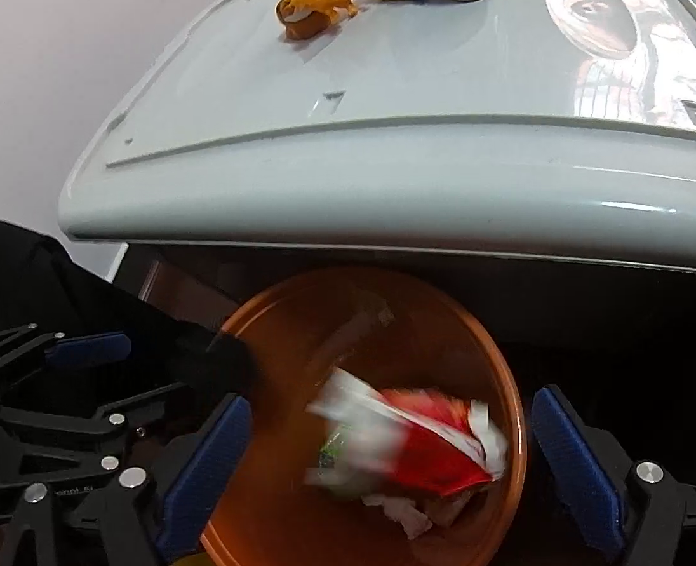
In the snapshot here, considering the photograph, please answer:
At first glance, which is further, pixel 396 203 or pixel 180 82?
pixel 180 82

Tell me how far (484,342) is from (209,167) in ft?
0.668

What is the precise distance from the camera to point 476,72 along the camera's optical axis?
7.82 inches

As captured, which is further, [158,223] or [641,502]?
[158,223]

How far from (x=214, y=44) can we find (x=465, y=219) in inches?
15.31

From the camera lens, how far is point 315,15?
0.281 meters

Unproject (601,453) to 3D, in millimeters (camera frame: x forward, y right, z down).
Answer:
(68, 56, 39)

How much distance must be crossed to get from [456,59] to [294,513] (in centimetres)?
39.2

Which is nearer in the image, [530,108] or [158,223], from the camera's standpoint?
[530,108]

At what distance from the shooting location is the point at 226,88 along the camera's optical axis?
0.292 metres

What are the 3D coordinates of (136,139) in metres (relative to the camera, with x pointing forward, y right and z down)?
(0.315, -0.205, -0.135)

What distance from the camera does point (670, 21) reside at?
6.85 inches

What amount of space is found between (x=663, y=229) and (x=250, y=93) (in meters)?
0.282

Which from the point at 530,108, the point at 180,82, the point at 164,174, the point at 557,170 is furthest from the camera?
the point at 180,82

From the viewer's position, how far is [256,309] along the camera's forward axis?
10.86 inches

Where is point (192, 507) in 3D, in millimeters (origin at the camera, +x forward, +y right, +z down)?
(74, -37, 50)

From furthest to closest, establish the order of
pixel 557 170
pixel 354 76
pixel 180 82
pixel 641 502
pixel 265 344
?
pixel 180 82
pixel 265 344
pixel 354 76
pixel 557 170
pixel 641 502

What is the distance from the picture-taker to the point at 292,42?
0.972 ft

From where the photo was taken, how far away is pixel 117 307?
32.6 cm

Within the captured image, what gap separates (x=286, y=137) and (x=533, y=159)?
0.468ft

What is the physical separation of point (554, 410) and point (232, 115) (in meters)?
0.274

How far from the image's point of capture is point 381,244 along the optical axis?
17.9 centimetres

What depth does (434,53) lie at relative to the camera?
0.724 ft
